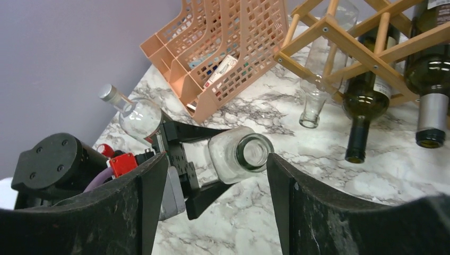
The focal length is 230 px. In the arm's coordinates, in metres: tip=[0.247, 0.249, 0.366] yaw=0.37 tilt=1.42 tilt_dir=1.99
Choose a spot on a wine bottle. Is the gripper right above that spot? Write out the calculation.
Wine bottle: at (427, 67)
Spot straight below the gripper: (283, 228)
Error right in the image ≈ 0.239 m
Error up in the image ≈ 0.171 m
Image right, in the arm's axes = (cos(yaw), sin(yaw)) = (cos(0.37), sin(0.37)) = (0.932, 0.362)
Image up, in the arm's axes = (-sin(yaw), cos(yaw)) = (-0.362, 0.932)
Move = error right · image right + error up · image up = 0.239 · (0.932, 0.362) + 0.171 · (-0.362, 0.932) = (0.161, 0.246) m
Target = tip + move = (0.247, 0.249) + (0.161, 0.246) = (0.408, 0.495) m
Length of the move = √(0.161² + 0.246²) = 0.294 m
Lined up (within 0.02 m)? 0.294 ≥ 0.02, so no
